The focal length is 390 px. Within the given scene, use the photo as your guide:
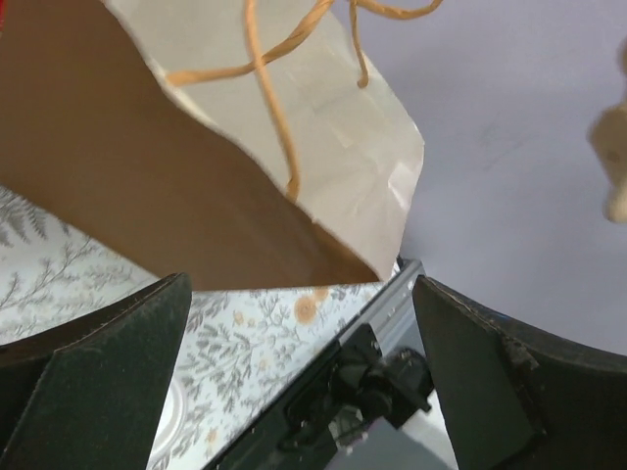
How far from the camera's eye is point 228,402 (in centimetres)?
43.8

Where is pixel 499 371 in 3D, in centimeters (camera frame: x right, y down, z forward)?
(4.3, 3.0, 8.5)

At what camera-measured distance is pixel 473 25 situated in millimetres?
501

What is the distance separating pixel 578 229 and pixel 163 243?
1.799 ft

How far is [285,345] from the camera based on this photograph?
19.77 inches

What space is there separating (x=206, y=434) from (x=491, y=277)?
0.510 meters

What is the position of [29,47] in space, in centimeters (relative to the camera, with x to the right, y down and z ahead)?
(-11.5, -7.9, 15.8)

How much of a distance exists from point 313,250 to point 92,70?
130mm

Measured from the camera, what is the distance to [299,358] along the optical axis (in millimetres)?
515

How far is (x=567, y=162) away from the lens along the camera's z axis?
0.504m

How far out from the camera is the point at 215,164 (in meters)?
0.177

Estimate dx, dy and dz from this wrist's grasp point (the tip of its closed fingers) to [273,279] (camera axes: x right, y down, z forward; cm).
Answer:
(-2.1, 1.1, 12.3)

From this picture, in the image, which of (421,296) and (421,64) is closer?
(421,296)

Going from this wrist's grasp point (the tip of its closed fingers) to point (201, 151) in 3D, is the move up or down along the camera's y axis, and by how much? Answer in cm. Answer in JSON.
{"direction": "up", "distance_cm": 5.7}

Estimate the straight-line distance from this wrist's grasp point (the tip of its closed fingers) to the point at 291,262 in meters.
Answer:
0.087

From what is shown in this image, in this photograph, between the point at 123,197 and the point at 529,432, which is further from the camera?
the point at 123,197

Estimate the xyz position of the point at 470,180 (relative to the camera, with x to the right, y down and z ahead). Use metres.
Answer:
(0.257, -0.090, 0.597)

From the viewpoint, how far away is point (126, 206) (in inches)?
10.23

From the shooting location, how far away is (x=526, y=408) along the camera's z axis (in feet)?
0.245

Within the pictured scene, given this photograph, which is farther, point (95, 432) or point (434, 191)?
point (434, 191)

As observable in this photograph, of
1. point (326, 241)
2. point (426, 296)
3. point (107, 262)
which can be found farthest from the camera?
point (107, 262)

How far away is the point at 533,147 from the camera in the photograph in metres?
0.522

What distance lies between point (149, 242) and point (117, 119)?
0.493 ft

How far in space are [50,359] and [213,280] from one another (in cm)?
26.3

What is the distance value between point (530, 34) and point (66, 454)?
589mm

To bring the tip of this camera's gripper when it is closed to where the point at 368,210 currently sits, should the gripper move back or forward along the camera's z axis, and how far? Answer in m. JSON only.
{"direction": "forward", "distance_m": 0.067}

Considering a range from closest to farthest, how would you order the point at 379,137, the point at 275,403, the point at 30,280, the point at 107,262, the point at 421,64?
the point at 379,137 < the point at 30,280 < the point at 107,262 < the point at 275,403 < the point at 421,64
